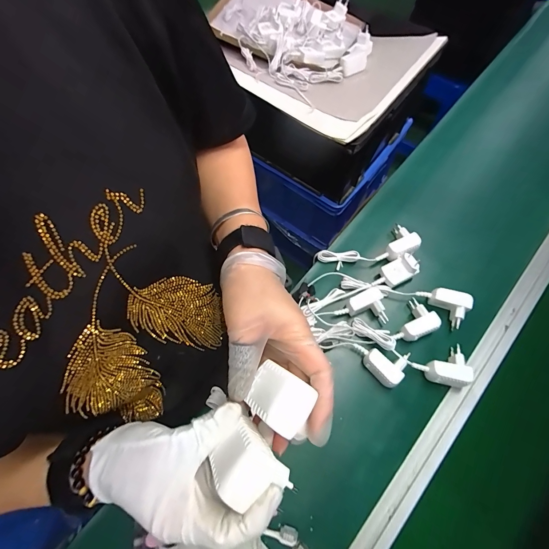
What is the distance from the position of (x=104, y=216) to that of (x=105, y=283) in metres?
0.042

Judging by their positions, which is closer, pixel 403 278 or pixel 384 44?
pixel 403 278

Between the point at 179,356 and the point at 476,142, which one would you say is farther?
the point at 476,142

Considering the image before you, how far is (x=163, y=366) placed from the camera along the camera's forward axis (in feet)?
0.938

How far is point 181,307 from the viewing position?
26.2cm

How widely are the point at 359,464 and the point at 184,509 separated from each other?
0.339m

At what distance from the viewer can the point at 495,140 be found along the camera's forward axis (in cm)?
72.5

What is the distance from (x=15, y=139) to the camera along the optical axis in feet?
0.489

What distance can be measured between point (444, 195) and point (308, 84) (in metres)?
0.408

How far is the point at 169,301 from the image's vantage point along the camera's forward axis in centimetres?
25.3

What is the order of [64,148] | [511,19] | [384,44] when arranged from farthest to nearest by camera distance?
[511,19] > [384,44] > [64,148]

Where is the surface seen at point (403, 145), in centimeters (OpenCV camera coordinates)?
(67.1, -67.1, 160.0)

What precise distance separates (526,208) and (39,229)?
806 mm

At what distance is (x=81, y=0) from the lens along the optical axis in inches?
5.81

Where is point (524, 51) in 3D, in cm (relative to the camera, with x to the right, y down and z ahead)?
(65.8, -58.7, 81.0)

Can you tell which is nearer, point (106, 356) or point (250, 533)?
point (250, 533)

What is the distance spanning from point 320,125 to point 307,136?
0.339 meters

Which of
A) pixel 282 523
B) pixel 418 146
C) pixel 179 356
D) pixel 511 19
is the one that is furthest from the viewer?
pixel 511 19

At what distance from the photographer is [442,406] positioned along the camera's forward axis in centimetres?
48.3

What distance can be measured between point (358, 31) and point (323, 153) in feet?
0.990

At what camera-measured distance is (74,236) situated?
177 mm

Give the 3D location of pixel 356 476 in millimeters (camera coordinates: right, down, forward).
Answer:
(120, 298, 453)

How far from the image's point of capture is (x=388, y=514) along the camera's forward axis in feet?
1.440
